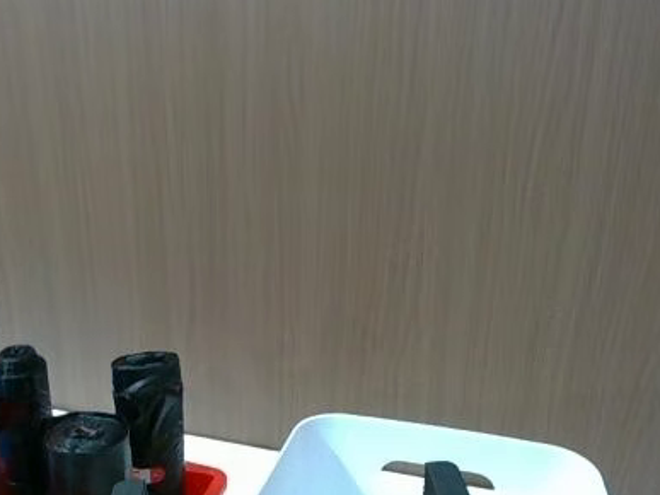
Query: What's the as-the-crow-flies distance from pixel [521, 313] to pixel [246, 466] in centimeters? Number only.
Result: 28.4
Query: What's the as-the-crow-flies distance from pixel [599, 489] to pixel [58, 238] in centimeters? Number only.
Result: 51.5
Query: What's the as-the-crow-flies distance from pixel [121, 209] to pixel [23, 277] in centimeters? Number only.
Result: 14.5
Query: Camera-to-pixel [599, 489] range in centimeters? Number only.
Result: 40.5
Query: Which object lies further away from the lens, pixel [58, 238] or pixel [31, 412]?
Result: pixel [58, 238]
Query: what depth is pixel [23, 277] at
I need it in centimeters. Number only.
Result: 66.6
Query: What's the camera's distance to pixel [521, 313] in centimeters? Number only.
Result: 55.3
Query: How far off is pixel [246, 466] from whoever took this picture in centimeters? Number only.
Result: 61.5
